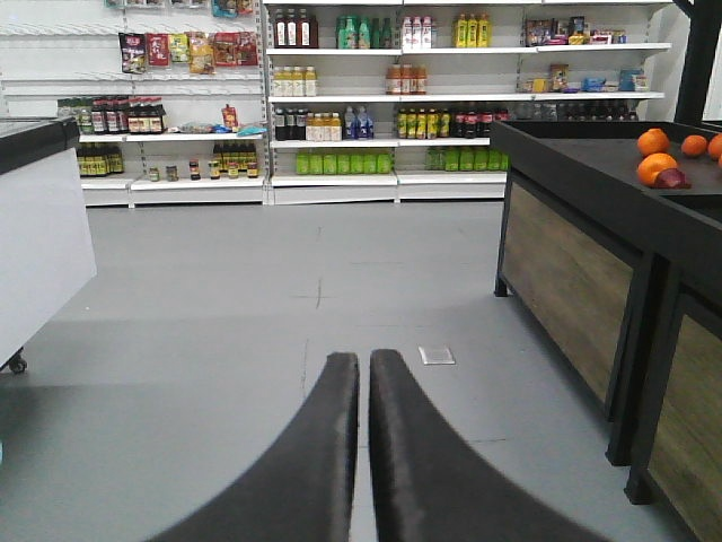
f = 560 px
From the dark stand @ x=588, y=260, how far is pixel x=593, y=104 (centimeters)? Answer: 285.2cm
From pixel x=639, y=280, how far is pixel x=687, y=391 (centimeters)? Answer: 27.3cm
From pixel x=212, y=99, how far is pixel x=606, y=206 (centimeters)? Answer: 329.5cm
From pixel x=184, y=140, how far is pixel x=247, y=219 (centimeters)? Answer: 91.0cm
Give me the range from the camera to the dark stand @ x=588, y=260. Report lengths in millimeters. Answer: 1555mm
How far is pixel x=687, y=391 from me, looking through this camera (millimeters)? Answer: 1093mm
